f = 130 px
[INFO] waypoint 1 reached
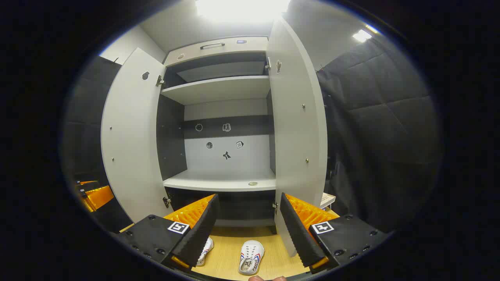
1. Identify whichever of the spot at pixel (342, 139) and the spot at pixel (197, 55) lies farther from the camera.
spot at pixel (342, 139)
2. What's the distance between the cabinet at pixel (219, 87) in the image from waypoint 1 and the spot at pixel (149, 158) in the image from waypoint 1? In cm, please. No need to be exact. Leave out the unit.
44
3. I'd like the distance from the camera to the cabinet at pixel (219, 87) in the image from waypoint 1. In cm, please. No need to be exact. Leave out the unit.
49
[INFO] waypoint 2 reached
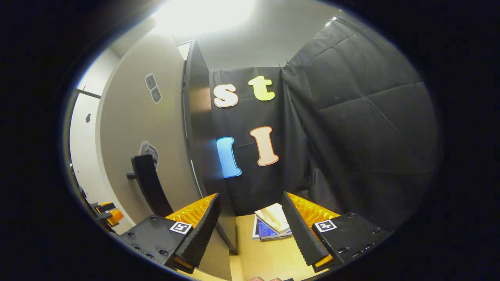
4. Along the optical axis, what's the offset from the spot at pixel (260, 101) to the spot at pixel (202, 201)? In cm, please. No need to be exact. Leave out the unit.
-83
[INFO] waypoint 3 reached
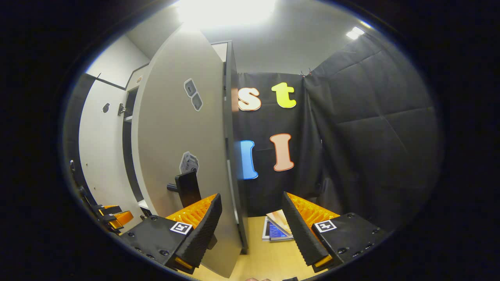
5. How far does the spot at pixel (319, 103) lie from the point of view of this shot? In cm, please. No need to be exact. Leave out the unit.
83
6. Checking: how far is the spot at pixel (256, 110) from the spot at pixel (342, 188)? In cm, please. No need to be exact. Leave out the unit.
90
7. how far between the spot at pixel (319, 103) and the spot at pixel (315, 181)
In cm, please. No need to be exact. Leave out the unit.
70
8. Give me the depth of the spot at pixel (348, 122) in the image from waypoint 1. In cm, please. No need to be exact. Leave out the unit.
71
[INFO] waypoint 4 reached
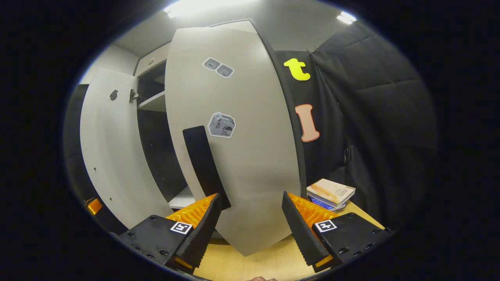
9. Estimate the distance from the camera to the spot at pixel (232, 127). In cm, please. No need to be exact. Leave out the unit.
25
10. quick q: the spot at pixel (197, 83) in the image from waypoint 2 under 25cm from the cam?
No
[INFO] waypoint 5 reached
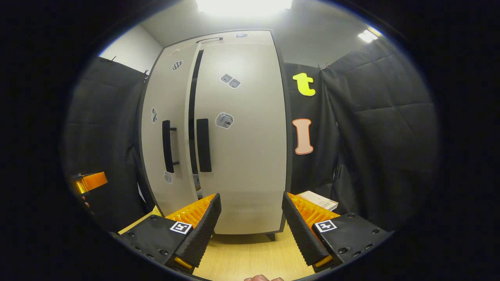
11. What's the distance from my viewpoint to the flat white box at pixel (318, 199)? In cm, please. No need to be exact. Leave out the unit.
56
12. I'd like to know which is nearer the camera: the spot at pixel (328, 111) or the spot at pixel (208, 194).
spot at pixel (208, 194)
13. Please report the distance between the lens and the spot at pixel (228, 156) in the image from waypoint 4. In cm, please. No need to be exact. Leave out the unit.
25
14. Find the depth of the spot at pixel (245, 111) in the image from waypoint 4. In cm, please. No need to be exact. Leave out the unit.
25
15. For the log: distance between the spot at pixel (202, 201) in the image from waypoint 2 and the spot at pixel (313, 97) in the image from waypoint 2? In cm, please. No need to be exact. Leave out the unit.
83
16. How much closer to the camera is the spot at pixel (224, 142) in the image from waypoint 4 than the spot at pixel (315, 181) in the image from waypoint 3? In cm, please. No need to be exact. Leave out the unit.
60
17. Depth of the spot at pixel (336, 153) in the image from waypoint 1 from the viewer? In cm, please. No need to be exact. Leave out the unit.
90
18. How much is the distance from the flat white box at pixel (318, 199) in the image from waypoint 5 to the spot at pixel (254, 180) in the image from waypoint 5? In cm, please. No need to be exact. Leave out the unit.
52
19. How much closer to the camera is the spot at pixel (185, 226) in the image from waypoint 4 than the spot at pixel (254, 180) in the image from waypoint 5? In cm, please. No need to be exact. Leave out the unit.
25
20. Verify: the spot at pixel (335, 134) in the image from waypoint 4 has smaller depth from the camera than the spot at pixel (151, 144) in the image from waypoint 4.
No
